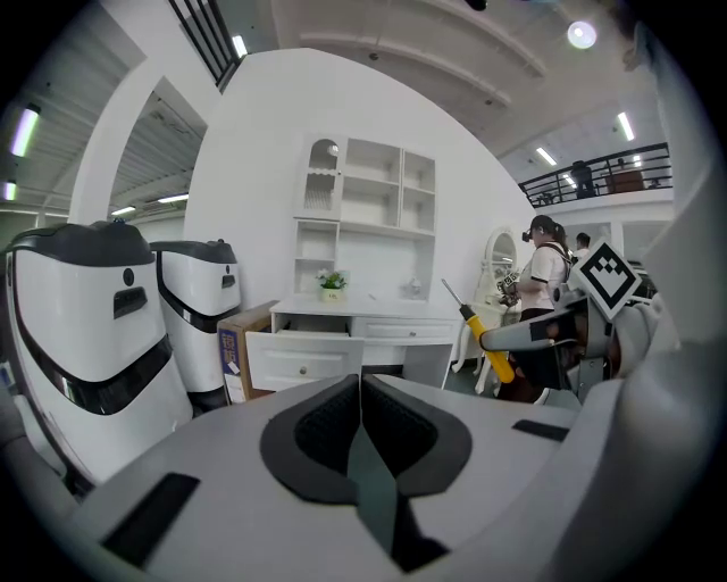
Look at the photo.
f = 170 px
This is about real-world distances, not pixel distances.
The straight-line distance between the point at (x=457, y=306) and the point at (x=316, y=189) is 159.8 centimetres.
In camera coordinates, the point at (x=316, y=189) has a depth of 100.2 centimetres.
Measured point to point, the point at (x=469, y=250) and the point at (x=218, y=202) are 233.7 centimetres apart.
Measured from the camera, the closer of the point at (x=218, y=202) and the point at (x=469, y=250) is the point at (x=218, y=202).
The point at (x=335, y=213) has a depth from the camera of 102.9 centimetres.
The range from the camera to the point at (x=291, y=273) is 104.7 centimetres.
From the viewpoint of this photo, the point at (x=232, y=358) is 67.1 centimetres away.
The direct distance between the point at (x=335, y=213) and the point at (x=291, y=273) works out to 47.8 centimetres.
